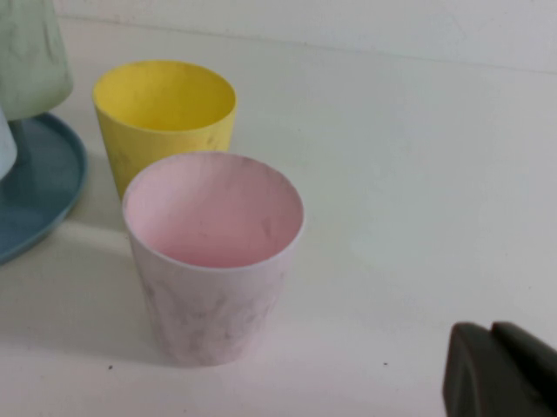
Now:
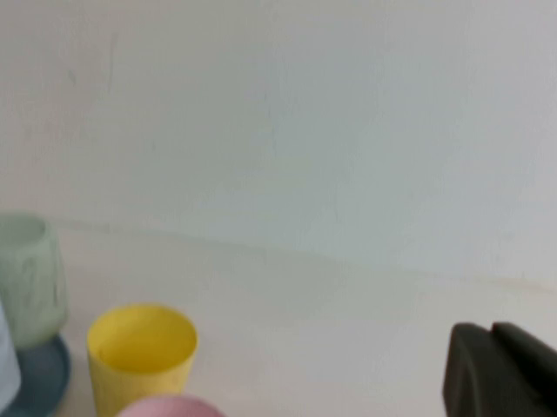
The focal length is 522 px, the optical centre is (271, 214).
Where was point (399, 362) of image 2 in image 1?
[476, 146]
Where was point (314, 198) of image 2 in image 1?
out of view
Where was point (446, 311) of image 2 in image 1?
[528, 98]
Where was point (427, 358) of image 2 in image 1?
[510, 142]
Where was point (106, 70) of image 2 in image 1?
out of view
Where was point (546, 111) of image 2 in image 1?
out of view
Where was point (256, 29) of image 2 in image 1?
out of view
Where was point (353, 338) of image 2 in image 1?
[420, 124]
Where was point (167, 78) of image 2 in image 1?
out of view
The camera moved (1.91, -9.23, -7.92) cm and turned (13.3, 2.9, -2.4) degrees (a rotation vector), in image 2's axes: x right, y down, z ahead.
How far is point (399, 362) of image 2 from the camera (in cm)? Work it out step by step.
Match in image 1: (476, 146)
Lens distortion: small
Without the rotation = (476, 146) rotated by (-13.3, -2.9, 2.4) degrees = (446, 276)
Disparity in y = 276 - 362 = -86 px
Pixels from centre = 276 - 214 = 62 px
Depth = (focal length * move down - pixels from centre * move ahead) / disparity = (522 * (-9.23) - 62 * (-7.92)) / (-86) = (-4818.06 - (-491.04)) / (-86) = -4327.02 / (-86) = 50.3 cm
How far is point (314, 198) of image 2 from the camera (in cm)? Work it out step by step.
Match in image 1: out of view, so can't triangulate
Depth: about 61.0 cm
